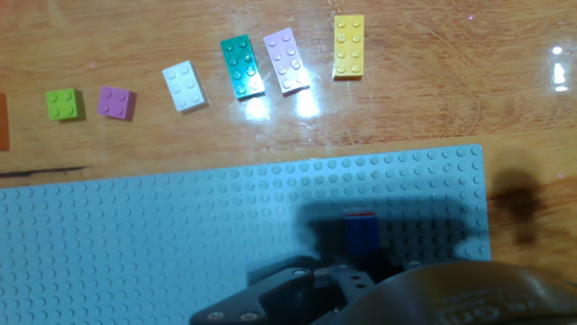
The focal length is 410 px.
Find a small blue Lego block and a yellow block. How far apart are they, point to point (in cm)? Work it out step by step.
Small blue Lego block: pixel (361, 226), depth ~ 22.4 cm
Yellow block: pixel (349, 23), depth ~ 22.4 cm
Offset across the image ~ 11.1 cm
Depth offset = 22.4 - 22.4 = 0.0 cm
Straight-line distance = sqrt(offset across the image**2 + depth offset**2) = sqrt(11.1**2 + 0.0**2) = 11.1 cm
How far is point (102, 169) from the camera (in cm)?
23.9
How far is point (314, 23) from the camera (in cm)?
23.3
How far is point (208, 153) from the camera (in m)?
0.24
